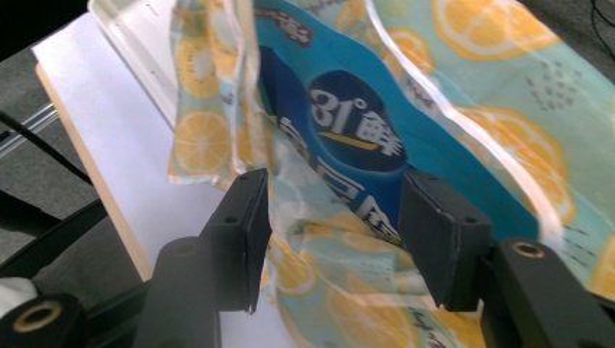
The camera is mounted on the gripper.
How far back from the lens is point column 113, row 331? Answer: Estimated at 6 cm.
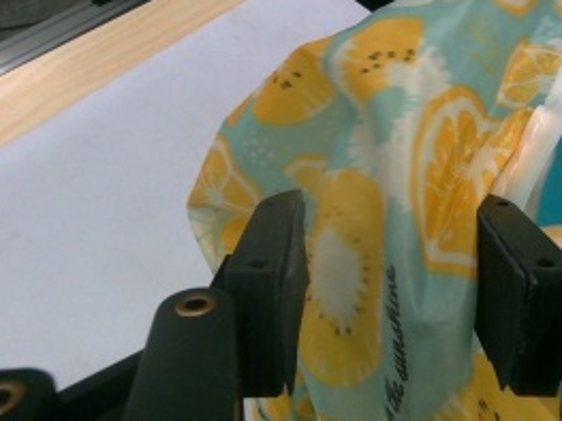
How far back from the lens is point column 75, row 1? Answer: Estimated at 132 cm.
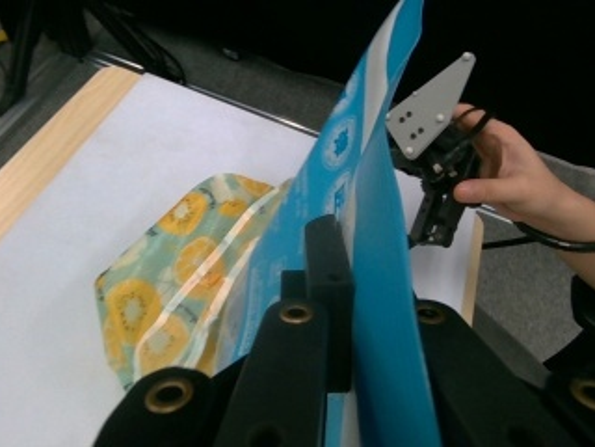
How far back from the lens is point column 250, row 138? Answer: Estimated at 55 cm.
